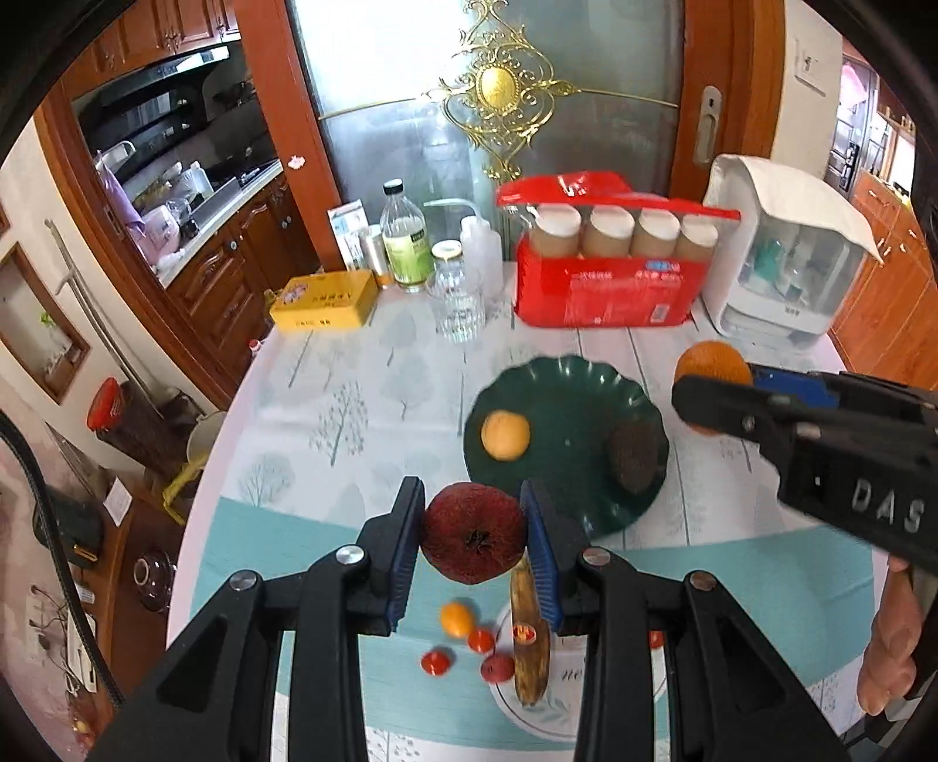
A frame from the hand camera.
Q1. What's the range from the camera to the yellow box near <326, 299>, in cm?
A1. approximately 56.3 centimetres

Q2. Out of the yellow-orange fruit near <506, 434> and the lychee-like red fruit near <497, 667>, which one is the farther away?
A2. the yellow-orange fruit

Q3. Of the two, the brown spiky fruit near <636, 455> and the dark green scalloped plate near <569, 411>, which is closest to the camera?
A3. the brown spiky fruit

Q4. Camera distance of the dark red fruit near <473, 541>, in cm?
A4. approximately 10.0 centimetres

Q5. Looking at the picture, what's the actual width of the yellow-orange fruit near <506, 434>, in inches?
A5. approximately 2.1 inches

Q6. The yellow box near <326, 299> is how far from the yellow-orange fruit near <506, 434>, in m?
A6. approximately 0.390 metres

